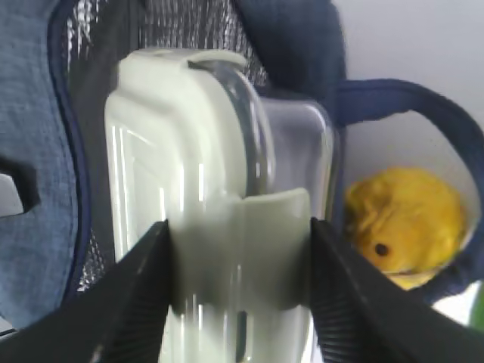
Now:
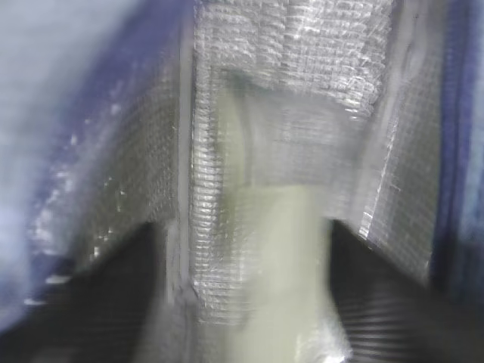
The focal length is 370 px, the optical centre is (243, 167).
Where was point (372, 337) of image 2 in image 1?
on the gripper
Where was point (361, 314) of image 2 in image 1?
on the gripper
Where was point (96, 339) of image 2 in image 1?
on the gripper
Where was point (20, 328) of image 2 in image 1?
on the gripper
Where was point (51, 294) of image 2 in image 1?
on the gripper
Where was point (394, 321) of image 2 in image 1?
on the gripper
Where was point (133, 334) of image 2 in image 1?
on the gripper
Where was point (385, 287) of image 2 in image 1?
on the gripper
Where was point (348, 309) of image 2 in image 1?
on the gripper
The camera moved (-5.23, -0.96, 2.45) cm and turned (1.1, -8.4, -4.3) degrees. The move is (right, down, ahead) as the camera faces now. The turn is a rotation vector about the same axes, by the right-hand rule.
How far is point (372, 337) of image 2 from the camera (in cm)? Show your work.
Match in image 1: it moves with the camera, so can't triangulate
Depth by eye ~ 8.7 cm
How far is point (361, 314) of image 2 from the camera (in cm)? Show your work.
Match in image 1: it moves with the camera, so can't triangulate
Depth by eye ~ 9.4 cm
